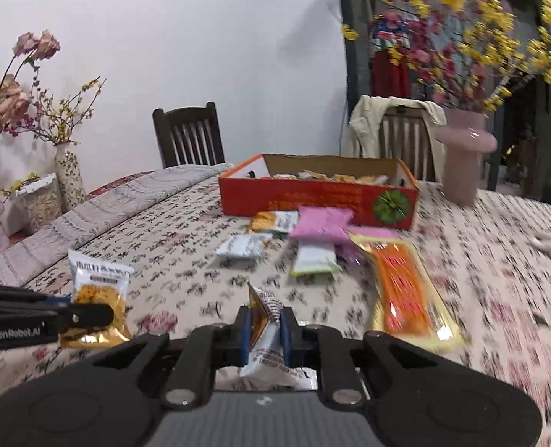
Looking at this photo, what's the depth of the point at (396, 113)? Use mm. 1216
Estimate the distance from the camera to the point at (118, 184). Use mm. 833
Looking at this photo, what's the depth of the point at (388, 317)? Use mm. 227
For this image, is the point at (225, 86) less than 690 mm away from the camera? No.
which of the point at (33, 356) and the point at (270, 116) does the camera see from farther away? point at (270, 116)
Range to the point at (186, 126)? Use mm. 1168
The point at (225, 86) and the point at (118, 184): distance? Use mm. 911
